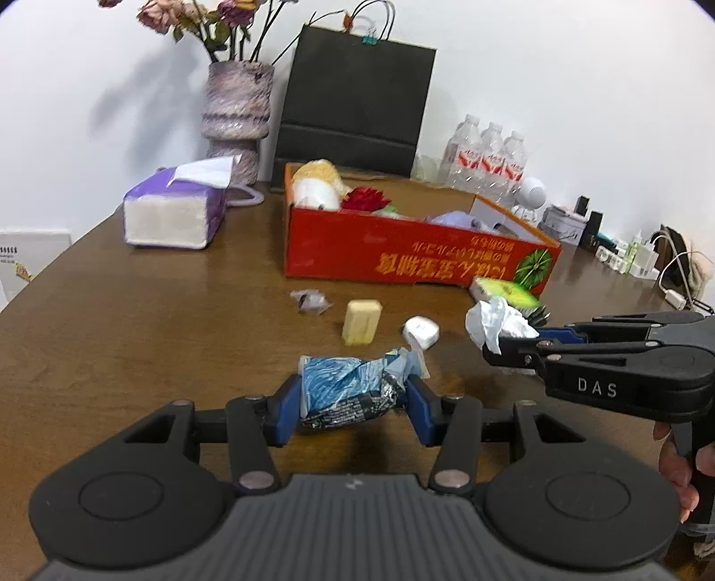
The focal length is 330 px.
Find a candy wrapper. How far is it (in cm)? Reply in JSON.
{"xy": [343, 390], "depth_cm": 14.0}
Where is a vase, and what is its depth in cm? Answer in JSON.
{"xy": [237, 111], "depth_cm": 48.2}
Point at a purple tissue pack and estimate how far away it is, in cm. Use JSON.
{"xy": [179, 214], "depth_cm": 30.4}
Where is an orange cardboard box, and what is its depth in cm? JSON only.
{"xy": [346, 245], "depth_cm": 30.0}
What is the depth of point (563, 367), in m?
0.130
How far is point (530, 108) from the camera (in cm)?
63.7
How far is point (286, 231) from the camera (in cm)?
29.0
